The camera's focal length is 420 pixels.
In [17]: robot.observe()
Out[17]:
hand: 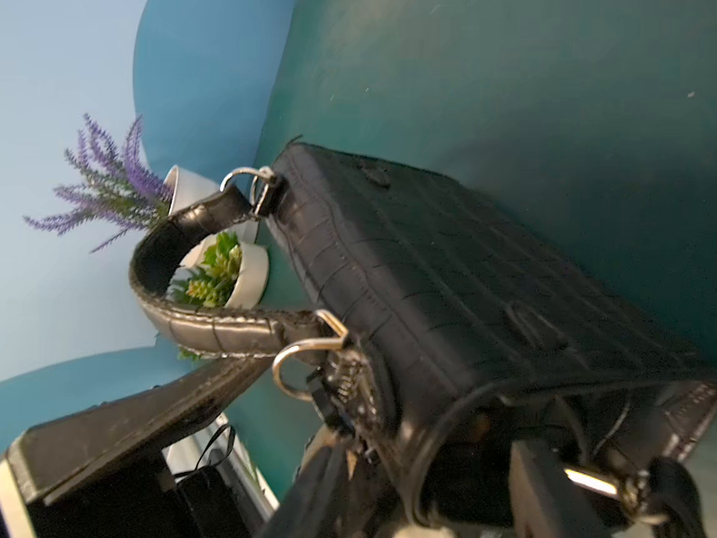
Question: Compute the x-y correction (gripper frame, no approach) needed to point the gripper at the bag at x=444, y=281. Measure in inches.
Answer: right: 0.3, up: 0.5

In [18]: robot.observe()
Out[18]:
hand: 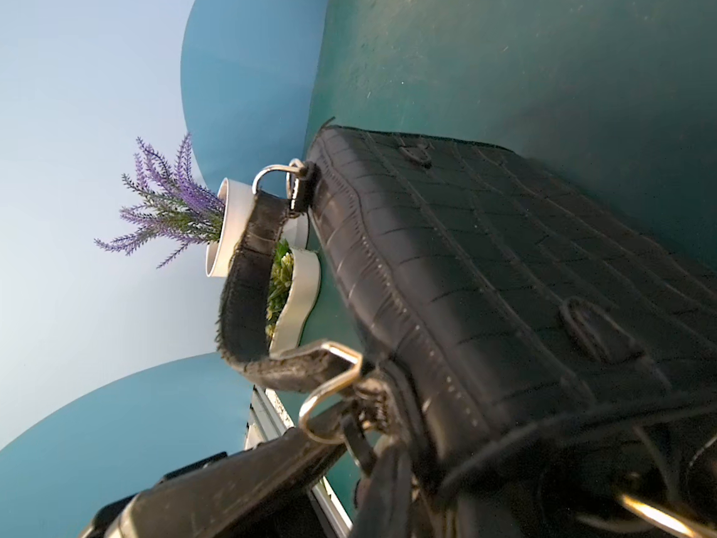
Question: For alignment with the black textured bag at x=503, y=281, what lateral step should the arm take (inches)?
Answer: right: 0.9

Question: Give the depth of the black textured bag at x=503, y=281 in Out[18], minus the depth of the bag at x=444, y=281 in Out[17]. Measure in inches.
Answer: -0.9

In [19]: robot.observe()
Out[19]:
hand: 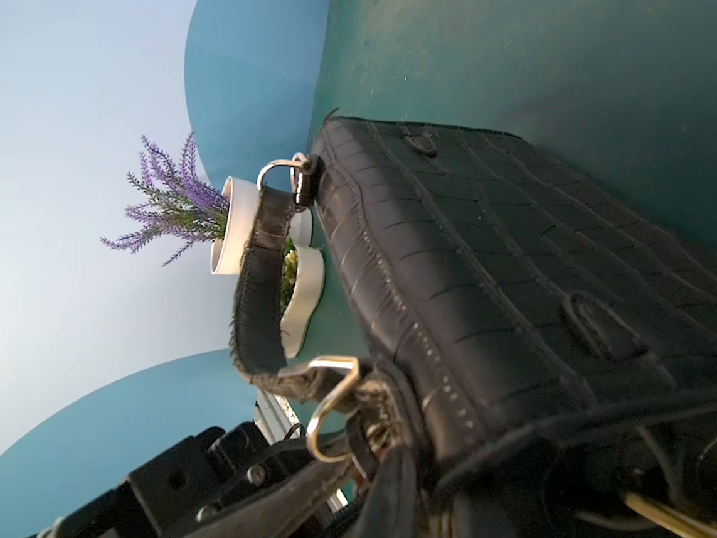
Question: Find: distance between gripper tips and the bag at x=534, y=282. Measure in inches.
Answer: 2.4

